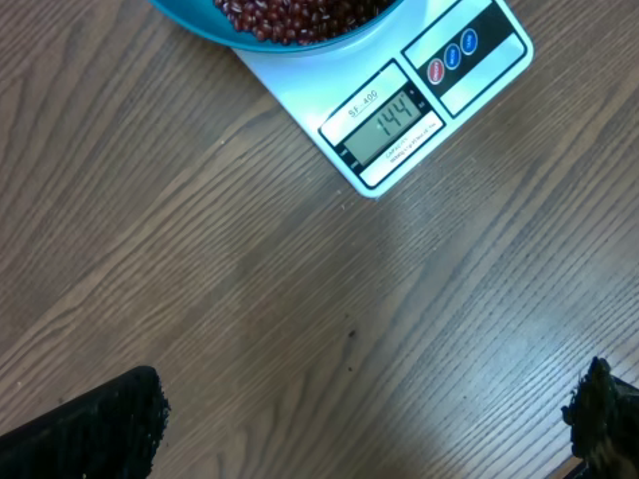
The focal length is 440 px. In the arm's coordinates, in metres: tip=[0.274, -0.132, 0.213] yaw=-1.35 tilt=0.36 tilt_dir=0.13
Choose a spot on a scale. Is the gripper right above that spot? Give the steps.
Scale: at (386, 89)
Where the gripper would land: (366, 254)
Offset right in the image ≈ 0.013 m
Offset up in the image ≈ 0.112 m
Image right, in the arm's axes = (cos(yaw), sin(yaw)) = (cos(-1.35), sin(-1.35)) = (0.219, -0.976)
Image up, in the arm's axes = (-sin(yaw), cos(yaw)) = (0.976, 0.219)
Move = offset right * image right + offset up * image up = 0.013 * (0.219, -0.976) + 0.112 * (0.976, 0.219) = (0.112, 0.012) m
New position = tip + move = (0.274, -0.132) + (0.112, 0.012) = (0.386, -0.120) m
Distance to move = sqrt(0.112^2 + 0.012^2) = 0.113 m
Lined up (within 0.02 m)? 0.113 >= 0.02, so no
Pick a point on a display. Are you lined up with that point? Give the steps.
Display: at (396, 116)
Where the gripper would land: (366, 254)
Offset right in the image ≈ 0.019 m
Offset up in the image ≈ 0.095 m
Image right, in the arm's axes = (cos(yaw), sin(yaw)) = (cos(-1.35), sin(-1.35)) = (0.219, -0.976)
Image up, in the arm's axes = (-sin(yaw), cos(yaw)) = (0.976, 0.219)
Move = offset right * image right + offset up * image up = 0.019 * (0.219, -0.976) + 0.095 * (0.976, 0.219) = (0.097, 0.002) m
New position = tip + move = (0.274, -0.132) + (0.097, 0.002) = (0.371, -0.130) m
Distance to move = sqrt(0.097^2 + 0.002^2) = 0.097 m
Lined up (within 0.02 m)? 0.097 >= 0.02, so no
